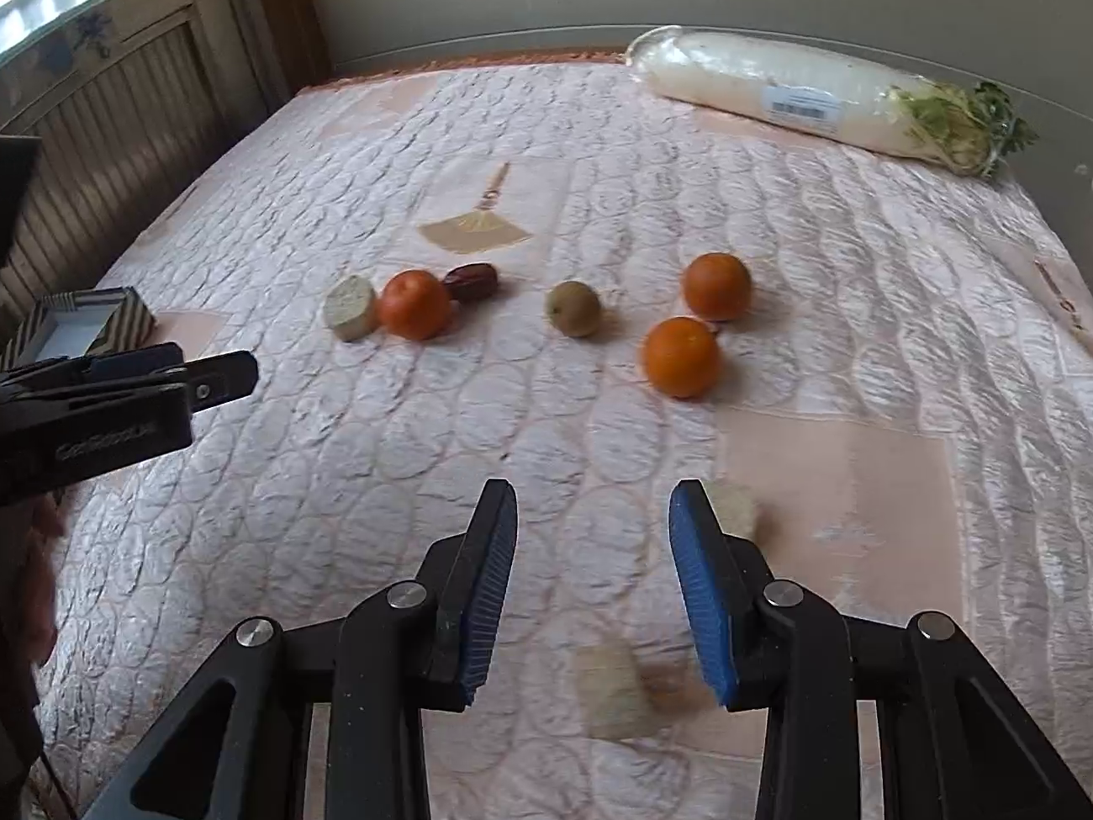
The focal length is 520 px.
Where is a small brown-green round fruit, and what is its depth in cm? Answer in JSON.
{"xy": [575, 308], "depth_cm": 22.4}
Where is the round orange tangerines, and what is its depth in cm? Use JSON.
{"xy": [681, 357], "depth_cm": 19.7}
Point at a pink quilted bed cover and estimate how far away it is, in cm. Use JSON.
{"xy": [831, 290], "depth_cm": 24.3}
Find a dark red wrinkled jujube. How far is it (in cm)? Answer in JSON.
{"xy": [474, 281], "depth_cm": 25.2}
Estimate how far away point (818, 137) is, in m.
0.350
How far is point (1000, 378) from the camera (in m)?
0.193
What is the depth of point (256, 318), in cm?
27.2
